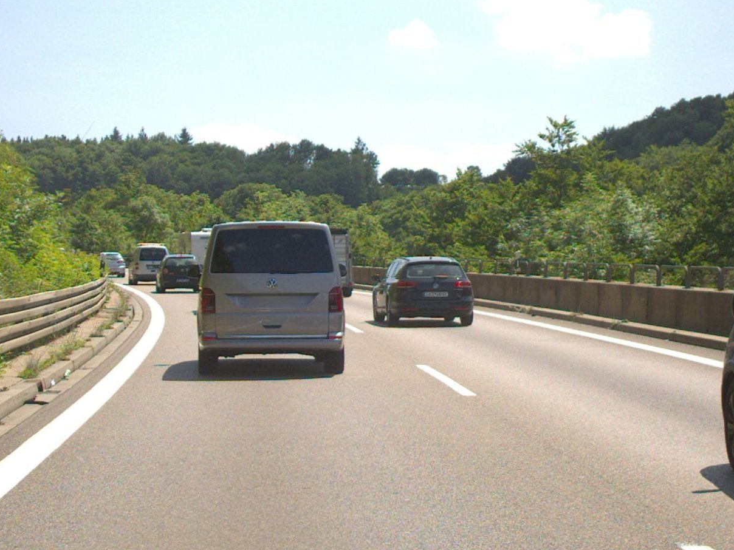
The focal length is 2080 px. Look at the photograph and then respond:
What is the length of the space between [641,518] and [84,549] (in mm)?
3374

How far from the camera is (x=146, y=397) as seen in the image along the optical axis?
72.7 ft

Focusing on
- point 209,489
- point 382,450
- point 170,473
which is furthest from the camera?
point 382,450

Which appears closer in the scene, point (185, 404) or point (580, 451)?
point (580, 451)

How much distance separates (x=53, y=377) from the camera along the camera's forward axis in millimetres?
23579

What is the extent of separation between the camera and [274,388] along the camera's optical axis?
23.5m

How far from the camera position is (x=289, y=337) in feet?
82.5

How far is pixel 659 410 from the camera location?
20495 millimetres

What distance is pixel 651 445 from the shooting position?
16.9 metres

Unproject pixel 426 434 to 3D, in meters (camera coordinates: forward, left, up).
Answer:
(17.71, -0.51, -1.35)

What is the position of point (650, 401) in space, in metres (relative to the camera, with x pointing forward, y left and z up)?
(21.55, -2.92, -1.30)

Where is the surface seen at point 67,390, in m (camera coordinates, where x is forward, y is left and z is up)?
(23.34, 3.37, -1.29)

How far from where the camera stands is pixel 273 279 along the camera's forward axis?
25.1 metres

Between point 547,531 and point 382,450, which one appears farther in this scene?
point 382,450

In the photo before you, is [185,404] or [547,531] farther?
[185,404]

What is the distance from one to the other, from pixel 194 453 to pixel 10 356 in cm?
777

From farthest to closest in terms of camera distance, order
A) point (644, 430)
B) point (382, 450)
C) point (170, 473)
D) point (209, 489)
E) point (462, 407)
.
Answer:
point (462, 407), point (644, 430), point (382, 450), point (170, 473), point (209, 489)

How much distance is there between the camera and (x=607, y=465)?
15262 mm

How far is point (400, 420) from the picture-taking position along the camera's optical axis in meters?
19.2

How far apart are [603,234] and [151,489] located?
65665 millimetres

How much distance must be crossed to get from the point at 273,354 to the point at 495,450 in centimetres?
955

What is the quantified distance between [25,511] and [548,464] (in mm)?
4405

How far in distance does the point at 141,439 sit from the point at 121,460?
1.68 meters
